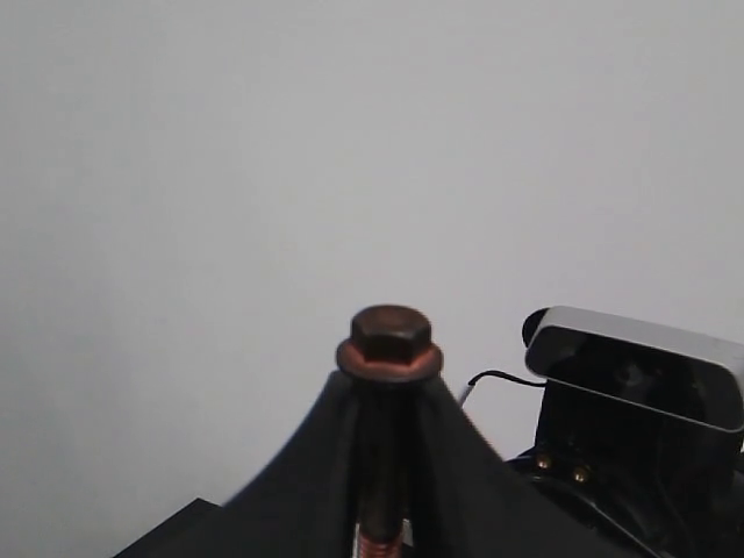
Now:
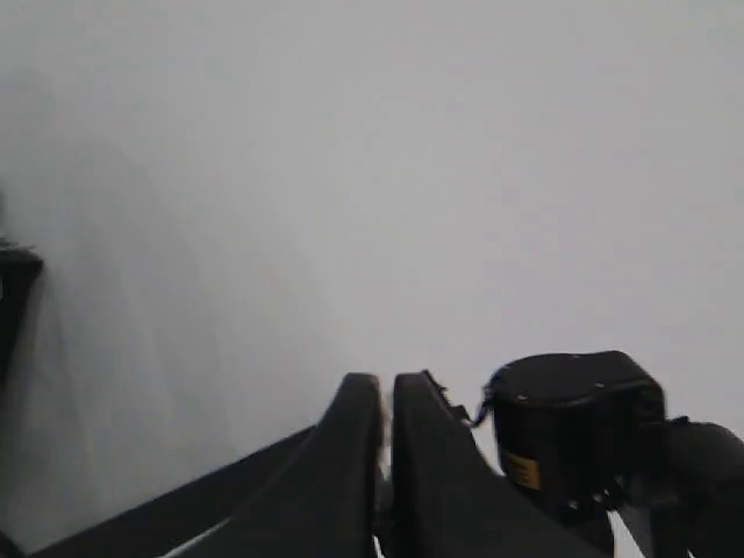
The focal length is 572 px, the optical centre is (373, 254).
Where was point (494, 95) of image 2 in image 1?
[315, 131]
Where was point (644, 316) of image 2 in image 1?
[483, 320]
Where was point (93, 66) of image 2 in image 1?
out of view
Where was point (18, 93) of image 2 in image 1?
out of view
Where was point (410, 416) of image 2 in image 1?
on the gripper
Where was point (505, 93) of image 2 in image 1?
[324, 128]
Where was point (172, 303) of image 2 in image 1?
out of view
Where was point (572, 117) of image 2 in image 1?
[389, 145]
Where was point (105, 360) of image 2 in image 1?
out of view
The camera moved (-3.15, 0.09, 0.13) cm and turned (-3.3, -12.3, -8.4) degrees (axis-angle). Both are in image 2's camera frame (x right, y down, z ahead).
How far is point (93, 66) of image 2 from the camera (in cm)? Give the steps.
Same point in image 1: out of view, so can't triangulate
Depth by eye ≈ 63.1 cm
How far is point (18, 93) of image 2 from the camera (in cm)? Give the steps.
Same point in image 1: out of view, so can't triangulate
Depth by eye ≈ 65.7 cm
